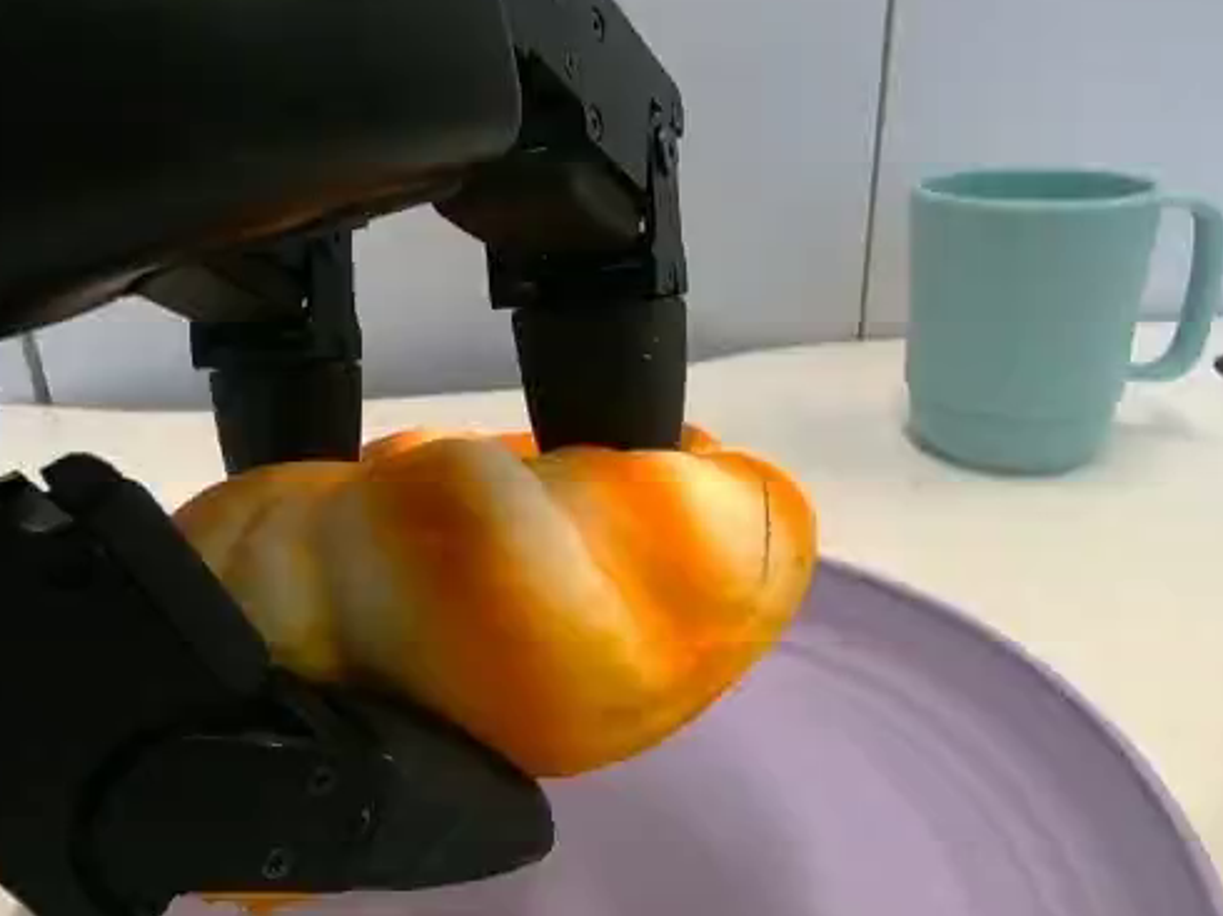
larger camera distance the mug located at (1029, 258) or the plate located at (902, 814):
mug
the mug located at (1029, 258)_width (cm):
9.9
